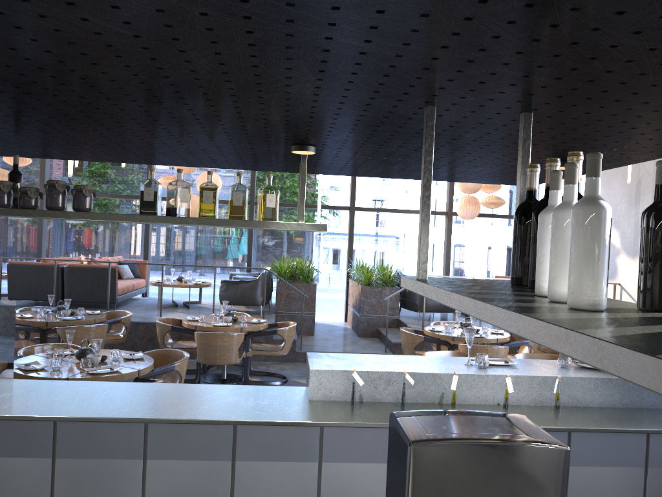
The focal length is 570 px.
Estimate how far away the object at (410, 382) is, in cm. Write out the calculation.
Edges: (406, 371), (403, 409)
Real size ≈ 22.0 cm
Size in the image = √((406 - 403)² + (409 - 371)²) = 38 px
Depth = focal length · real size / size in the image = 570 · 22.0 / 38 = 330.0 cm
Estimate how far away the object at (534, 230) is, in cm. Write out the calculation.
Edges: (556, 157), (528, 288)
Real size ≈ 38.4 cm
Size in the image = √((556 - 528)² + (288 - 157)²) = 134 px
Depth = focal length · real size / size in the image = 570 · 38.4 / 134 = 163.3 cm
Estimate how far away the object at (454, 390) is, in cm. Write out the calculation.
Edges: (455, 371), (452, 408)
Real size ≈ 21.8 cm
Size in the image = √((455 - 452)² + (408 - 371)²) = 37 px
Depth = focal length · real size / size in the image = 570 · 21.8 / 37 = 335.8 cm
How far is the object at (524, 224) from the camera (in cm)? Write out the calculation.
Edges: (532, 163), (516, 285)
Real size ≈ 38.3 cm
Size in the image = √((532 - 516)² + (285 - 163)²) = 123 px
Depth = focal length · real size / size in the image = 570 · 38.3 / 123 = 177.5 cm
